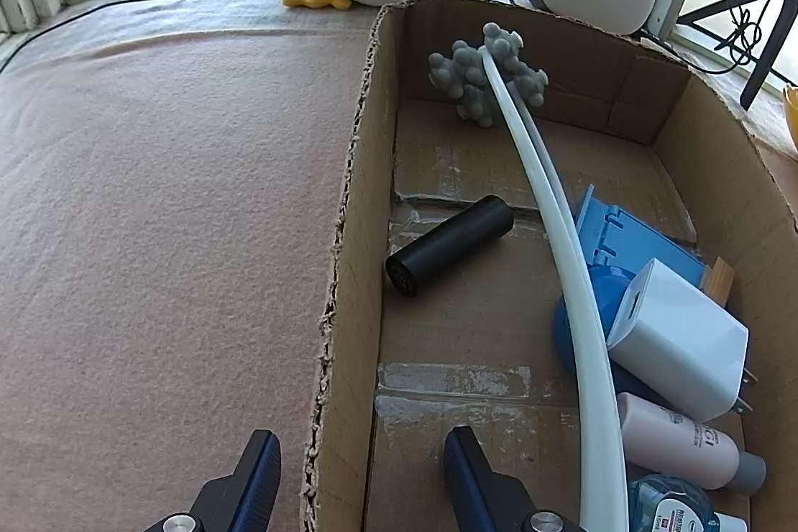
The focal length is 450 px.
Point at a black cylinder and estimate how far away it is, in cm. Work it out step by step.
Position in the image: (448, 246)
Opposite edges: (438, 225), (462, 261)
Apparent span = sqrt((462 - 438)^2 + (261 - 225)^2) = 43 px
Physical span ≈ 1.5 cm
Distance = focal length * physical span / apparent span = 450 * 1.5 / 43 = 15.7 cm
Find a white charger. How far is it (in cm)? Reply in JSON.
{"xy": [678, 345], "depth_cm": 10.7}
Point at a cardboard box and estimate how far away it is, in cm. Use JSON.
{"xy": [341, 250], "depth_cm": 9.1}
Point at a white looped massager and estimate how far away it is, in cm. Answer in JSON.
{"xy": [557, 250], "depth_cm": 12.2}
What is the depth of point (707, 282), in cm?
14.2
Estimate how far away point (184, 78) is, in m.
0.23
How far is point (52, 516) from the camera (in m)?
0.12
